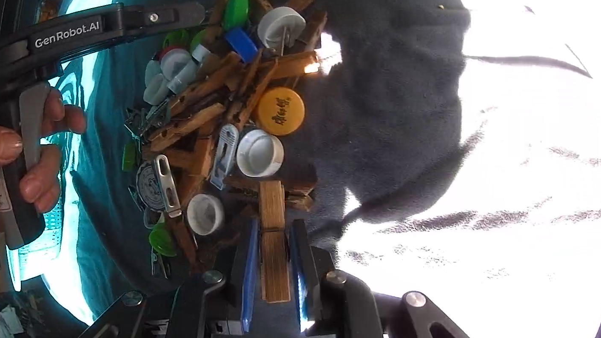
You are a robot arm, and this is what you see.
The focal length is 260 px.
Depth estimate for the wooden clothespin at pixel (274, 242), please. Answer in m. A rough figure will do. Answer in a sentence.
From where the picture was taken, the wooden clothespin at pixel (274, 242) is about 0.12 m away.
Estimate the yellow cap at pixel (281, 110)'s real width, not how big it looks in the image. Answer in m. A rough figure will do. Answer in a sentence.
From the image, the width of the yellow cap at pixel (281, 110) is estimated at 0.03 m.
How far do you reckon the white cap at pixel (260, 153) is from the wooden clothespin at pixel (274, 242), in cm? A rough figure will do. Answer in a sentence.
The white cap at pixel (260, 153) and the wooden clothespin at pixel (274, 242) sit about 6 cm from each other.
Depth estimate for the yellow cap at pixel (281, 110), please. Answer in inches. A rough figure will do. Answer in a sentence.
The yellow cap at pixel (281, 110) has a depth from the camera of 6 in.
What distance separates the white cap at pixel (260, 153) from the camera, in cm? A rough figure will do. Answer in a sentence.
The camera sees the white cap at pixel (260, 153) at a depth of 15 cm.
